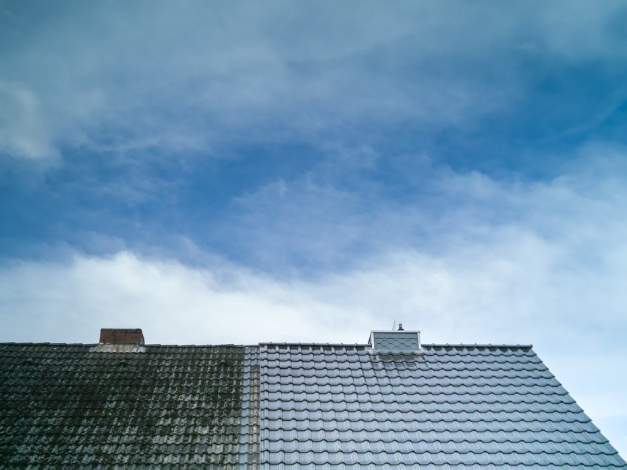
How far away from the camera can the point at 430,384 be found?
12520 mm

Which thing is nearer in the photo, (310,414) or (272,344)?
(310,414)

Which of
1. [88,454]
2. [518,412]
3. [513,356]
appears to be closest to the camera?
[88,454]

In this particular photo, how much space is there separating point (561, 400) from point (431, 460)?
383cm

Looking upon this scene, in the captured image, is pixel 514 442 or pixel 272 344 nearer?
pixel 514 442

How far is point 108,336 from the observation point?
1363 cm

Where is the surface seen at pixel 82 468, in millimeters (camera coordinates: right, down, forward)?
(-4013, 4080, 9526)

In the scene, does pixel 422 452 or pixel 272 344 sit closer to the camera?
pixel 422 452

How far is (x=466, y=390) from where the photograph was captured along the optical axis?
12372 millimetres

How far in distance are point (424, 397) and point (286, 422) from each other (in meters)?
3.09

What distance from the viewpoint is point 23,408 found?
431 inches

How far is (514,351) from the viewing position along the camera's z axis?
1401cm

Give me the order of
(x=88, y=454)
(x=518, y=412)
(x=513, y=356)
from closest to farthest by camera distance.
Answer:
(x=88, y=454) < (x=518, y=412) < (x=513, y=356)

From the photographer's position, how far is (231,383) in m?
12.1

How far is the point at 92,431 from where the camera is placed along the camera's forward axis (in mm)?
10417

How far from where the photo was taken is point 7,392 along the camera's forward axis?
11.5 meters

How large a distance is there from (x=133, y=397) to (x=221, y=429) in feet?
7.11

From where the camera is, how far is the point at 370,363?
518 inches

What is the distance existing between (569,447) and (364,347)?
4.84 metres

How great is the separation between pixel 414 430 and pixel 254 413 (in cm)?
312

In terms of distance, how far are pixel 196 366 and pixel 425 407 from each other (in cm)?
509

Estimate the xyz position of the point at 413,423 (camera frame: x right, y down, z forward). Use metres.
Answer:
(1.95, 3.73, 11.19)

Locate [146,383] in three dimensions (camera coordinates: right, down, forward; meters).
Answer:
(-3.62, 3.23, 12.00)
